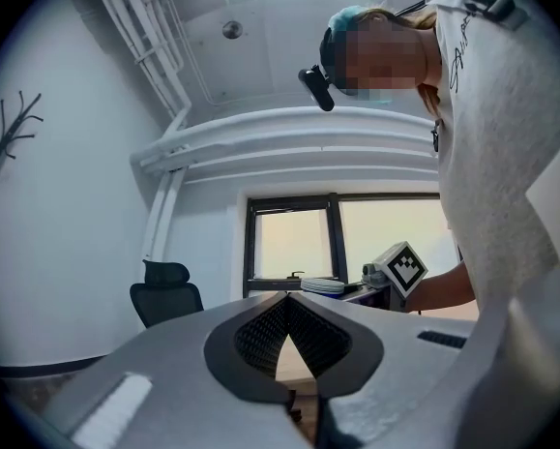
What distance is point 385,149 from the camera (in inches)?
42.26

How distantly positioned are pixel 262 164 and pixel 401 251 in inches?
52.83

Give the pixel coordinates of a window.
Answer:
(338, 245)

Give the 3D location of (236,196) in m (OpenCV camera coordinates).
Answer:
(-0.391, -0.246, 1.283)

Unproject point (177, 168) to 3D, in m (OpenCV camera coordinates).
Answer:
(-1.009, -0.541, 1.239)

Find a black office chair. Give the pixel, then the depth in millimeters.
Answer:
(165, 291), 674 millimeters

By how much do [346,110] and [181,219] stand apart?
1663 mm

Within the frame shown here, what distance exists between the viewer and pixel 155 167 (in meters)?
1.187

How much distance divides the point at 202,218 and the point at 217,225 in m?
0.189

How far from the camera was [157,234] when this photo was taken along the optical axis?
1.050 metres

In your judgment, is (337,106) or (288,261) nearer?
(337,106)

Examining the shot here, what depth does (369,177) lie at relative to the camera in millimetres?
1147

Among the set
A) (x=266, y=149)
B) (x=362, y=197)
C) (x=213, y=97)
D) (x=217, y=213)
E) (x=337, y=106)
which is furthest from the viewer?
(x=213, y=97)

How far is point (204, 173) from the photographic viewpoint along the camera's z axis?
141.1 centimetres

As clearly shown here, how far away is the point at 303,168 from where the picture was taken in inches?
50.26

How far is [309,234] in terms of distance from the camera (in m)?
1.414

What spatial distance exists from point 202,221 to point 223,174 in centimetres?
50.4

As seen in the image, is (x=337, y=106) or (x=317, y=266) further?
(x=317, y=266)

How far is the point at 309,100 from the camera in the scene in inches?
58.36
